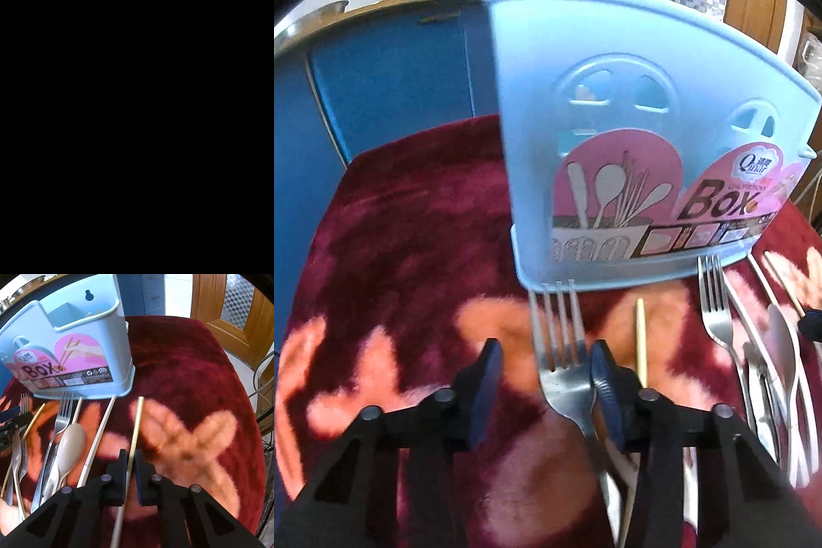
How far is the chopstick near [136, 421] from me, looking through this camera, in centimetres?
14.2

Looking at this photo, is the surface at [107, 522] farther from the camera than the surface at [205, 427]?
No.

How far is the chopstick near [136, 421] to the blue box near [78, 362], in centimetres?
8.7

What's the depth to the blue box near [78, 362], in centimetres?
11.2

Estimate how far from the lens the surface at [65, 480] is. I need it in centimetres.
11.0

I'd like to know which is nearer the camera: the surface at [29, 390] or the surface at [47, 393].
surface at [47, 393]

